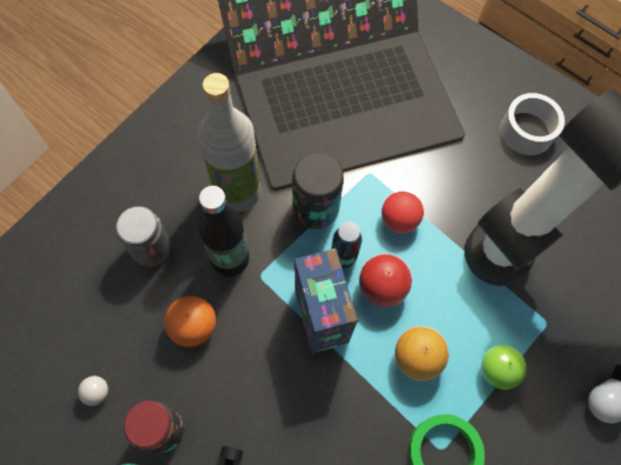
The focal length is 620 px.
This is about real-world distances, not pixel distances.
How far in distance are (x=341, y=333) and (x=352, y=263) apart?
0.495 ft

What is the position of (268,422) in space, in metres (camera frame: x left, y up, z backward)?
(0.060, -0.269, -0.892)

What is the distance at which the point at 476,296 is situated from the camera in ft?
3.168

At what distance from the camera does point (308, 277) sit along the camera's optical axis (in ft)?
2.681

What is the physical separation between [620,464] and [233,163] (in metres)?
0.687

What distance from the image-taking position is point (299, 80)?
1.087 metres

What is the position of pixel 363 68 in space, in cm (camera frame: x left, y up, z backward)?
(-9.4, 29.0, -109.9)

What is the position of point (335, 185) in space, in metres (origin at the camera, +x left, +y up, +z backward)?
(-0.035, 0.067, -0.889)

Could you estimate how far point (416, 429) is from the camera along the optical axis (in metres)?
0.876

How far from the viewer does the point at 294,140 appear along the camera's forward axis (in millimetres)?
1045

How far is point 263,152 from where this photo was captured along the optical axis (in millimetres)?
1035

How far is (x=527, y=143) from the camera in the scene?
1026mm

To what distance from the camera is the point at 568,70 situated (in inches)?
76.47

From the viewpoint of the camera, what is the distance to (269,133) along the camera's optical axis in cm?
104.9

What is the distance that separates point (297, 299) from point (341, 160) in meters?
0.247

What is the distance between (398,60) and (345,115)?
0.152 metres
